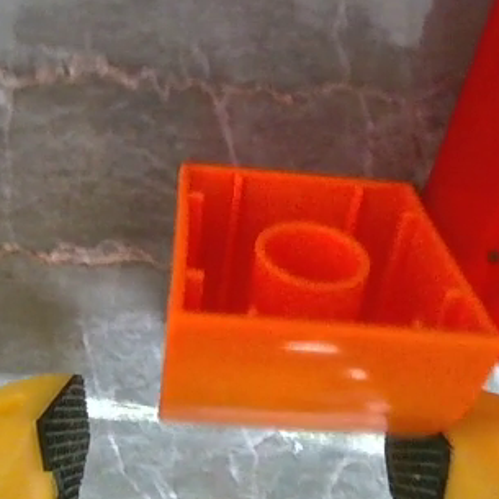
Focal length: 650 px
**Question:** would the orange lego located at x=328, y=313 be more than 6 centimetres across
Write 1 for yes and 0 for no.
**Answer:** 0

